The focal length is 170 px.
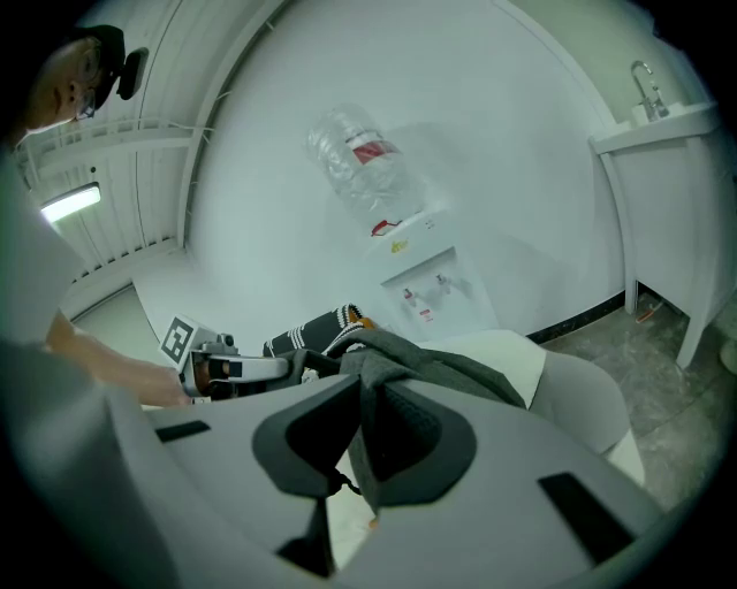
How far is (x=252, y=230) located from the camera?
1.196m

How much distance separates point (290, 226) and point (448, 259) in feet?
3.173

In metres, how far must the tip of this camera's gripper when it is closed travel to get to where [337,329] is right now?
0.985

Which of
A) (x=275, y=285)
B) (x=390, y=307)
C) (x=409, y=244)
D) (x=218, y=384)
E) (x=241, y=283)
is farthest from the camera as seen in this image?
(x=241, y=283)

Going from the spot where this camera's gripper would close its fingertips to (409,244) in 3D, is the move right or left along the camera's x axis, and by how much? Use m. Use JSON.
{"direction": "right", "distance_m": 0.118}

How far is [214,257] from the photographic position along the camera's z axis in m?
1.717

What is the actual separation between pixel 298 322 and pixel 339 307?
0.506 m

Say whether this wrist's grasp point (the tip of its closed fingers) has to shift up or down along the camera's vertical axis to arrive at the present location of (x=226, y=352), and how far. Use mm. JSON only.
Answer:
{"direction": "down", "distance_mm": 48}

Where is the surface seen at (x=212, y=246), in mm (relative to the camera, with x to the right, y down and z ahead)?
(-1902, -506, 1661)

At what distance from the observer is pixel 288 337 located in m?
1.411

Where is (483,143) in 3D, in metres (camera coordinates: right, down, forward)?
(0.439, -0.556, 0.472)

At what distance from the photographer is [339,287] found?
1046 millimetres

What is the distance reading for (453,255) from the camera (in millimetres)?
430

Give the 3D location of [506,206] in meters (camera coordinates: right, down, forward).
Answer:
(0.542, -0.322, 0.538)

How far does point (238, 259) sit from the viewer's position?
144.7 cm

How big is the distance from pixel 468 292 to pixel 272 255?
128.3 centimetres

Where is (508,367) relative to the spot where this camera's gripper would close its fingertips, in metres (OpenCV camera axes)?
(0.311, 0.120, 0.190)

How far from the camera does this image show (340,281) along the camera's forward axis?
1022mm

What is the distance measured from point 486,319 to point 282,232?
1206mm

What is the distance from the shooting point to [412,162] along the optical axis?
24.25 inches

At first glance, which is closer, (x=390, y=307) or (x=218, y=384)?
(x=218, y=384)

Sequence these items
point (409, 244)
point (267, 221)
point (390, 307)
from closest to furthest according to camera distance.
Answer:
point (409, 244), point (390, 307), point (267, 221)

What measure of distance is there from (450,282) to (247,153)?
1.562 m

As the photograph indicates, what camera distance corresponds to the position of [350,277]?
0.979 metres

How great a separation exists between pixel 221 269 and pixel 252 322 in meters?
0.760

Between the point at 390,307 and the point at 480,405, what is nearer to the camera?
the point at 480,405
